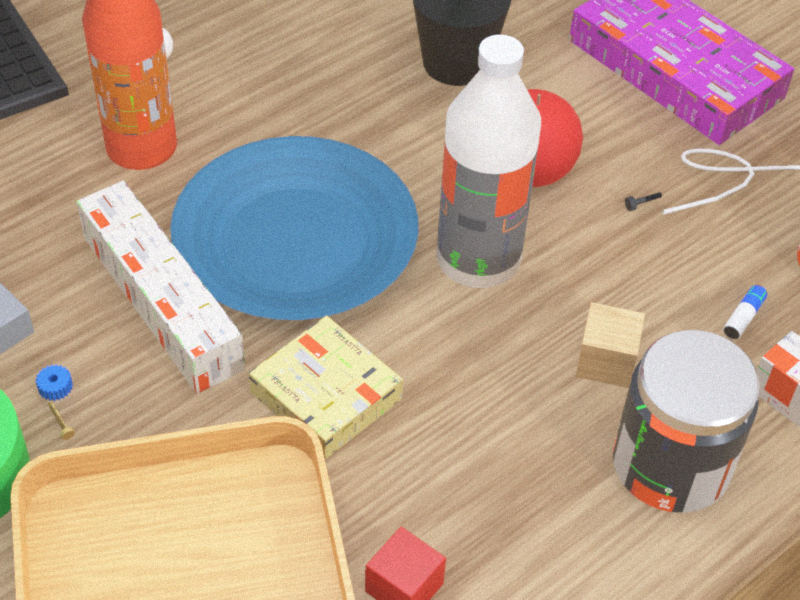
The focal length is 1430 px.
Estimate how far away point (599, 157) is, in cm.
121.3
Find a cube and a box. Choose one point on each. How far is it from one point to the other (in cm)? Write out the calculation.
Cube: pixel (610, 345), depth ~ 103.5 cm
Box: pixel (327, 384), depth ~ 102.4 cm
Offset in the image plane ~ 20.7 cm
Depth offset = 103.5 - 102.4 = 1.1 cm
Straight-line distance = sqrt(offset in the image plane**2 + depth offset**2) = sqrt(20.7**2 + 1.1**2) = 20.7 cm
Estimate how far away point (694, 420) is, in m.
0.912
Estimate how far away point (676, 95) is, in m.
1.234
